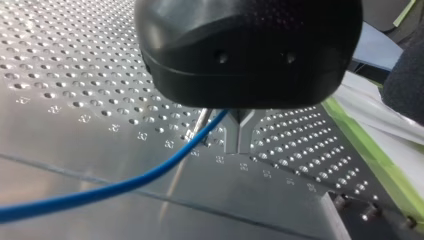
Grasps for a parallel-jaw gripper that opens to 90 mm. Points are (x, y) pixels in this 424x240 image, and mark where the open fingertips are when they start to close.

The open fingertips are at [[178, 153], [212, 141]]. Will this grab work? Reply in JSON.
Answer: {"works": true}

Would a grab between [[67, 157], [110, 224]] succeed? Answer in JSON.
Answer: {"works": false, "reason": "misses"}

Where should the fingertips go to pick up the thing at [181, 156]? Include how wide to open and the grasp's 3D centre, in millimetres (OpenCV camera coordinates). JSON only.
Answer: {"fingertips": [[103, 196], [205, 151]], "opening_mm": 89, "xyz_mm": [-32, 26, 192]}

